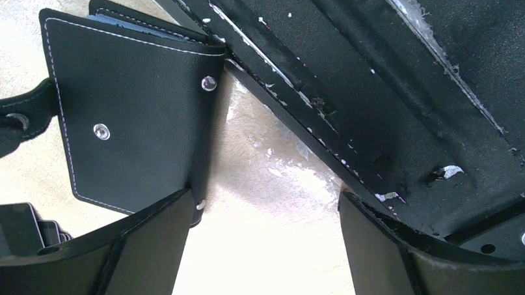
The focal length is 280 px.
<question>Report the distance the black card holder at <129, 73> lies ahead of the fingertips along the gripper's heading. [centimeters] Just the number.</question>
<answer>2.9</answer>
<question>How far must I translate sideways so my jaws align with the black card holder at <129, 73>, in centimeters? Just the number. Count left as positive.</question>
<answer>6.0</answer>
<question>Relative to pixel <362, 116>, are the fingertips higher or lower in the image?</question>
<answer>lower</answer>
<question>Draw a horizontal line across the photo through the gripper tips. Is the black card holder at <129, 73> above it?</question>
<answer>yes</answer>
